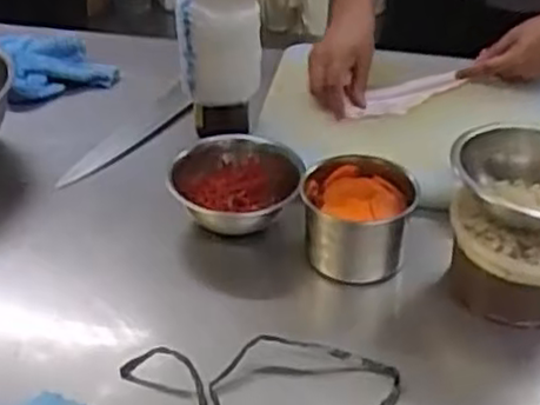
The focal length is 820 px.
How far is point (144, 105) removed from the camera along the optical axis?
1.20 meters

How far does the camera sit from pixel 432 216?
37.84 inches

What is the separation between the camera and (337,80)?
41.90 inches

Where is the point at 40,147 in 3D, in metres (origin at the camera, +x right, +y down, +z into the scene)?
(-0.312, -0.074, 1.101)

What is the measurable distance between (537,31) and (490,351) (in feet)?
1.74

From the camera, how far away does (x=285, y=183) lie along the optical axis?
1.00m

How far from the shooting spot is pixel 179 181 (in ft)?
3.07

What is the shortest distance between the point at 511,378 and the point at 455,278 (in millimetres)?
116

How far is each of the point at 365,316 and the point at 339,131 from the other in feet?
1.05

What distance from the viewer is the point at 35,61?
1.18 meters

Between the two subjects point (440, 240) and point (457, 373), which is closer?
point (457, 373)

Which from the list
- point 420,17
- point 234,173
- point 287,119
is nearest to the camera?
point 234,173

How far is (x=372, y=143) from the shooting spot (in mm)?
1103

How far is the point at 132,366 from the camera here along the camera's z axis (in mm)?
766

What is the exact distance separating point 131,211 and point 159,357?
0.29 metres

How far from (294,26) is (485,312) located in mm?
2097

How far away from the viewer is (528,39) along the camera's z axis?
1139 mm

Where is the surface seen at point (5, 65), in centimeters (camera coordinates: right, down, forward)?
(-33.7, -17.5, 102.9)

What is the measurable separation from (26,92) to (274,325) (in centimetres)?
54.6

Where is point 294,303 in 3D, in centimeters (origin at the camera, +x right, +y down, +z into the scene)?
(2.5, 10.4, 85.9)

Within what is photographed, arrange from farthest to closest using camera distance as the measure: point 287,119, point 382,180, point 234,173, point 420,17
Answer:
point 420,17, point 287,119, point 234,173, point 382,180

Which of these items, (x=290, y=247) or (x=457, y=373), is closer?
(x=457, y=373)
